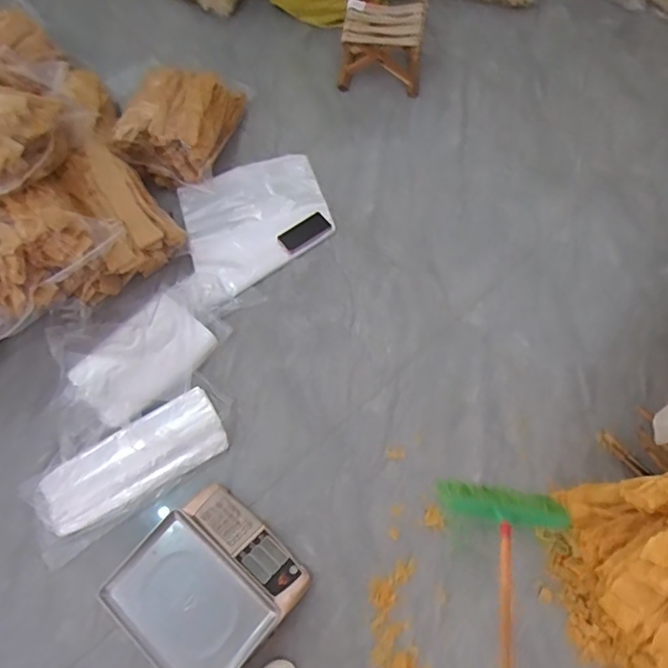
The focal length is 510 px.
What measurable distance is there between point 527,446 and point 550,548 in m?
0.241

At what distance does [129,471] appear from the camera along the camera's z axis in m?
1.249

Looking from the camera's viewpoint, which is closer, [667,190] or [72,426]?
[72,426]

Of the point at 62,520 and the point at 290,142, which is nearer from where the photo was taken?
the point at 62,520

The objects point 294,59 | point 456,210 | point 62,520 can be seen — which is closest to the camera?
point 62,520

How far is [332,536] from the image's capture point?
1.206 meters

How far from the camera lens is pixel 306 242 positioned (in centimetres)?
148.4

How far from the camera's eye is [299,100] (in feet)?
5.467

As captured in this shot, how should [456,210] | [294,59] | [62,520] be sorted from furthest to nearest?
[294,59] > [456,210] > [62,520]

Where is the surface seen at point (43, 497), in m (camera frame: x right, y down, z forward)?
(-0.689, 0.387, 1.209)

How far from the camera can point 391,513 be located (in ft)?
3.980

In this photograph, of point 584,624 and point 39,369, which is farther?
point 39,369

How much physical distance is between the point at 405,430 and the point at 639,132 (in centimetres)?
124.1

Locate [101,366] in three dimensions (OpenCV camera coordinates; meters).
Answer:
(-0.607, 0.084, 1.332)

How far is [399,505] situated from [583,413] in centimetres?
52.3

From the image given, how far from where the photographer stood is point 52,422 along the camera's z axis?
1.308m

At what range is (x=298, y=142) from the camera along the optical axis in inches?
63.52

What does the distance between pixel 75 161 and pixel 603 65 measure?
1.700 metres

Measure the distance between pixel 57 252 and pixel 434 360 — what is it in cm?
98.4

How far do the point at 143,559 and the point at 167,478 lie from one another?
0.197 m

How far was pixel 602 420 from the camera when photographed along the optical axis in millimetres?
1274

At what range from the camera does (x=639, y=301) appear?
138.5 cm

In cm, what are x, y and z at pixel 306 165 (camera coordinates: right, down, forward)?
(-8.5, -52.2, 158.5)
